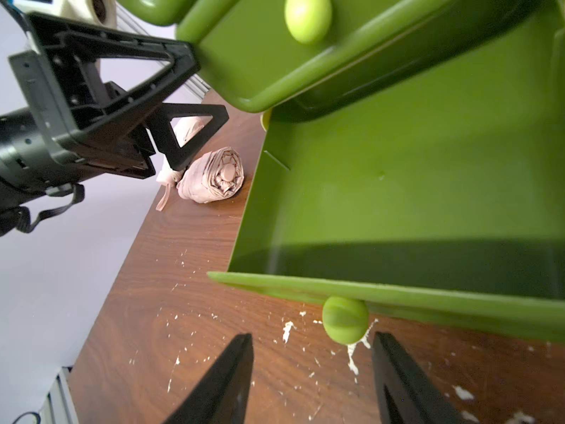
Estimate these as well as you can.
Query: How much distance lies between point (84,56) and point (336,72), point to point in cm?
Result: 15.4 cm
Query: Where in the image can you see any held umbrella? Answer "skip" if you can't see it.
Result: skip
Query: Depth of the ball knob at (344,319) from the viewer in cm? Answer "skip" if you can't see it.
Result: 10.9 cm
